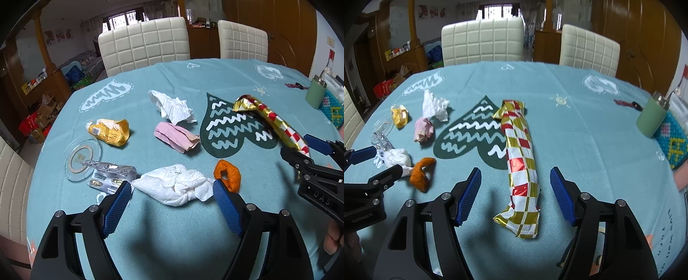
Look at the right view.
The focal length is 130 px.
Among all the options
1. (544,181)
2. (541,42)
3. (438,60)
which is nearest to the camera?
(544,181)

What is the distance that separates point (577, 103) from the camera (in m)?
0.26

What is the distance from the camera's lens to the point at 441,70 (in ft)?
1.34

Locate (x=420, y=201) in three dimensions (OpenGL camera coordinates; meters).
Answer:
(-0.116, -0.077, -0.117)

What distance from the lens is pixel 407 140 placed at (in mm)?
180

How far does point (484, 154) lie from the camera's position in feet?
0.56

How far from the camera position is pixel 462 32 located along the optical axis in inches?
16.72

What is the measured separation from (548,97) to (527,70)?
0.17 m

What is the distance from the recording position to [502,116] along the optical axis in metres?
0.17

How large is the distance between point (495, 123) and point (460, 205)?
15.4 cm

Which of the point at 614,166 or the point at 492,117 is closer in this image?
the point at 614,166

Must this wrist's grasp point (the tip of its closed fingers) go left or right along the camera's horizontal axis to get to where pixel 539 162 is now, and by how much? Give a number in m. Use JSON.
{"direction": "right", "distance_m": 0.029}

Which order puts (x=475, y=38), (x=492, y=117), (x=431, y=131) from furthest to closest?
(x=475, y=38) > (x=492, y=117) > (x=431, y=131)

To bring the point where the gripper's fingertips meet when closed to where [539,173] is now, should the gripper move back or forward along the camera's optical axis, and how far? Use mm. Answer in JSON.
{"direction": "forward", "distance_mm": 25}

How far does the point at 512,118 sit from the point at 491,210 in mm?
108

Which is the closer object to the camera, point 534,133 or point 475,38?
point 534,133

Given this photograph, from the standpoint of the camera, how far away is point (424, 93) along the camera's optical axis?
0.647ft

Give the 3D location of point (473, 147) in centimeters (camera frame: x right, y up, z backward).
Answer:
(-5.9, -1.2, -17.8)

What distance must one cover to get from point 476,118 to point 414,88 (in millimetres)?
322

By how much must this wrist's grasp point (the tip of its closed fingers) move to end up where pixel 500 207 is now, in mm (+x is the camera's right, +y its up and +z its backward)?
(-17, -36, 3)

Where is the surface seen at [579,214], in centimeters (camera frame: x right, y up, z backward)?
(3.7, -4.4, -6.2)

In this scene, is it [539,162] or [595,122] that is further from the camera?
[595,122]

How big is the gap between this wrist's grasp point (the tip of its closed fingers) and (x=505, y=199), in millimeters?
32

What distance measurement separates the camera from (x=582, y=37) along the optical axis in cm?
45.6

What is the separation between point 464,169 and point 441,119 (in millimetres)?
108

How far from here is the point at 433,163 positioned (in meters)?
0.15

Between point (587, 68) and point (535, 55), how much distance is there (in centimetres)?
132.4
